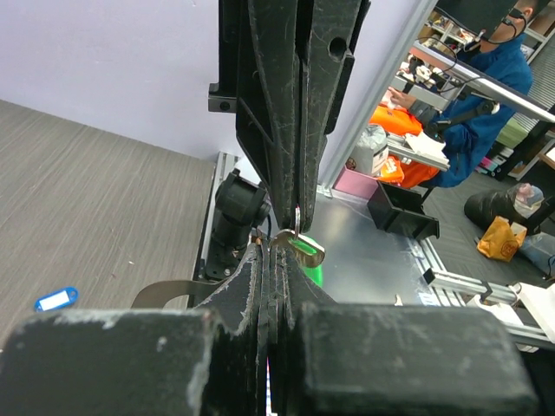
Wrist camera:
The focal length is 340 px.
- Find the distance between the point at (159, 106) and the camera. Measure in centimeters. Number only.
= 77.0
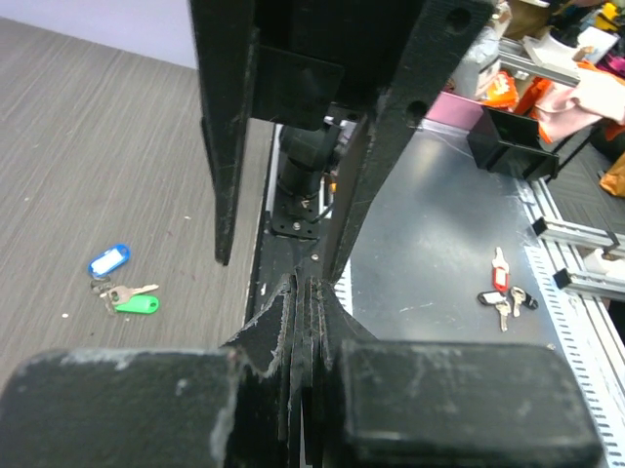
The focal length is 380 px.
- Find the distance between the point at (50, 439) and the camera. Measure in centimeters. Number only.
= 2.9
